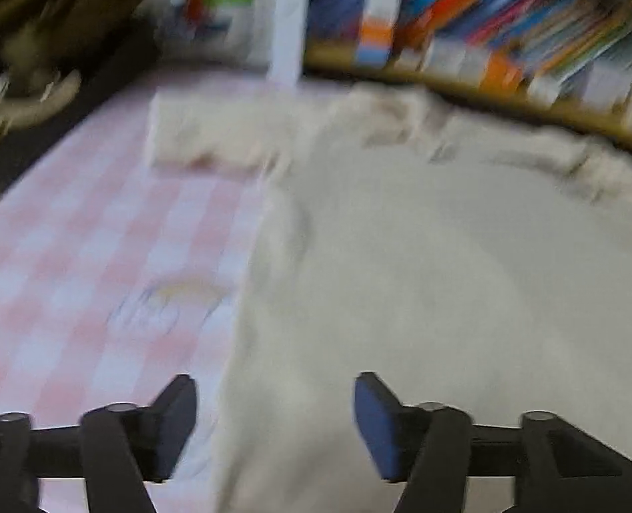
<question>Estimate the distance between the camera and the spot at pixel column 156, row 286. No need to be exact.</question>
<answer>approximately 12 inches</answer>
<question>What distance separates the spot at pixel column 314, row 481 from the camera? No need to be exact.</question>
<answer>approximately 8 inches</answer>
<question>How far is the spot at pixel column 509, row 360 from me, looking through this camera? No need to be exact.</question>
<answer>approximately 12 inches</answer>
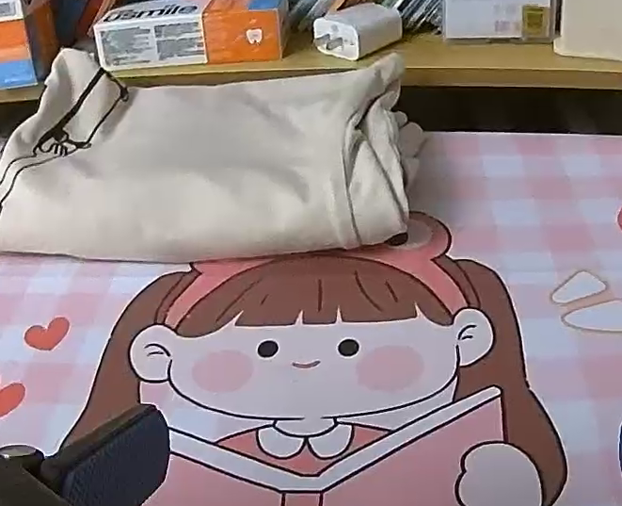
<question>Estimate the distance between the camera and the spot at pixel column 226, row 79. No need to be exact.</question>
<answer>approximately 19 inches</answer>
<question>What distance separates the spot at pixel column 155, row 167 from the camera? No need to be exact.</question>
<answer>approximately 15 inches</answer>
<question>How far is the spot at pixel column 163, row 378 from me, looking through this camera? No need to be exact.</question>
<answer>approximately 12 inches</answer>
